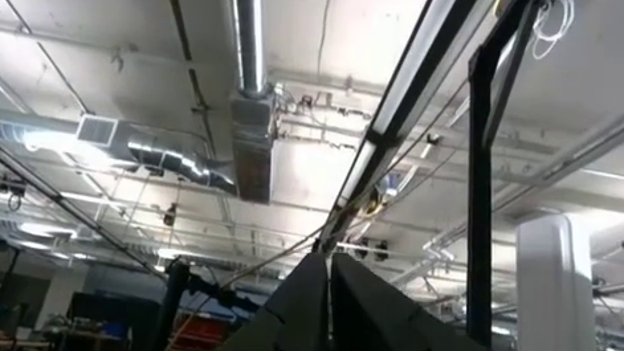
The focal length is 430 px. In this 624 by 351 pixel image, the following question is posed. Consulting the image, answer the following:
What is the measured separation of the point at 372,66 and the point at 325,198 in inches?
61.68

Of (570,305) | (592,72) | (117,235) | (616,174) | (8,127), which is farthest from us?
(117,235)

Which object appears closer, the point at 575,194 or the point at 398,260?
the point at 575,194

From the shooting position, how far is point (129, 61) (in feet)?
8.22

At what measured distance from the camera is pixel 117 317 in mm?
4889

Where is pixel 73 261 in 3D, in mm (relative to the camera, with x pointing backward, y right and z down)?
(-4966, -2879, 1038)

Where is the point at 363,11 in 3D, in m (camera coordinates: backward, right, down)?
(-1.933, 0.225, -0.721)

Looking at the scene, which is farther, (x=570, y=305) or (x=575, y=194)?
(x=575, y=194)

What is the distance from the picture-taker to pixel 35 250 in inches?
192.56

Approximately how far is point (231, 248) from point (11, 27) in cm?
324.2

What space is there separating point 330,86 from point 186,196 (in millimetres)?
2417

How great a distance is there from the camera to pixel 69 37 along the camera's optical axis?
2409mm

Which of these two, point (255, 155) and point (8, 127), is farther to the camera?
point (8, 127)

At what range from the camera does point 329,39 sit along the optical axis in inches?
82.68

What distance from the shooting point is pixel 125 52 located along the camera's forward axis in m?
2.44

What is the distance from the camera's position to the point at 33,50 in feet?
8.31

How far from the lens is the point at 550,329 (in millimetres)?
2503

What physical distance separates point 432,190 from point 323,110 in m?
1.14

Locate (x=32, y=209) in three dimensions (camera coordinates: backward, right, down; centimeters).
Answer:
(-483.9, -329.2, 40.3)

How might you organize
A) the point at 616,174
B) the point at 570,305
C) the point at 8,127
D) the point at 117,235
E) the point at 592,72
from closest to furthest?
the point at 592,72, the point at 570,305, the point at 616,174, the point at 8,127, the point at 117,235

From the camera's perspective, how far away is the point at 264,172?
299.4cm

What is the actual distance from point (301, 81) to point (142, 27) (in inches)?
35.01

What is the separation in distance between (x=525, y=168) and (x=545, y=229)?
1.331 ft
